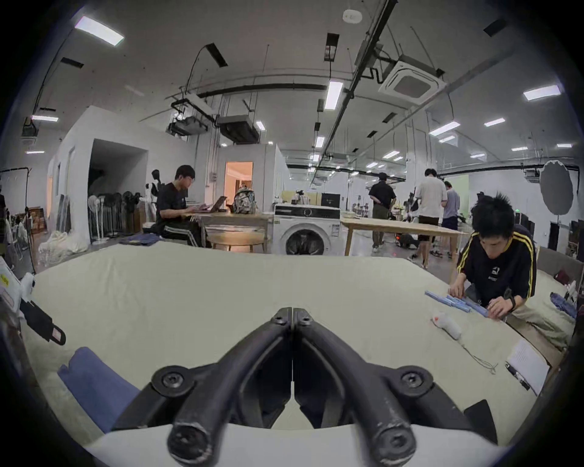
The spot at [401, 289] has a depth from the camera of 24 in.
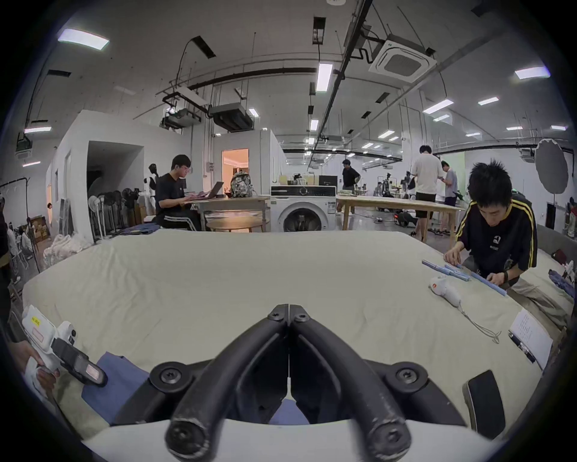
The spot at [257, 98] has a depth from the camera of 240 in.
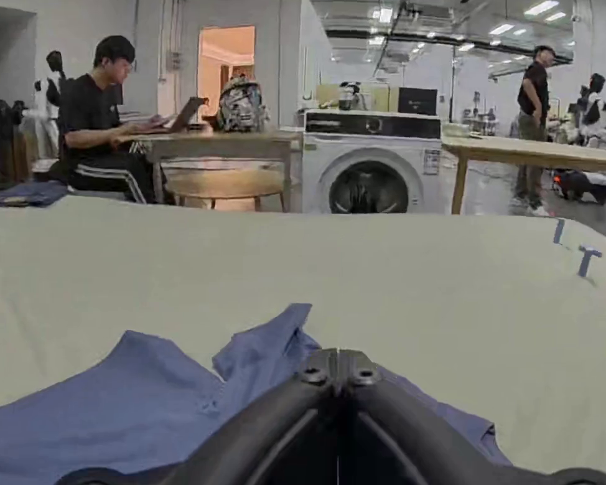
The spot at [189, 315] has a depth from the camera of 20 in.
